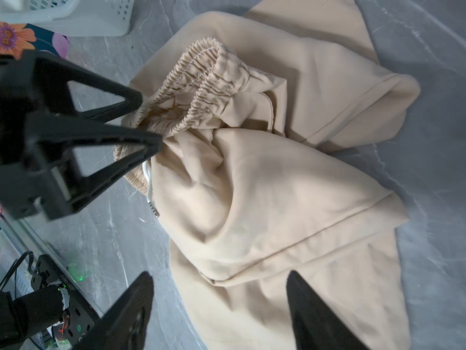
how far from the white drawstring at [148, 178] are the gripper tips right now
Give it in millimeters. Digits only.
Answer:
138
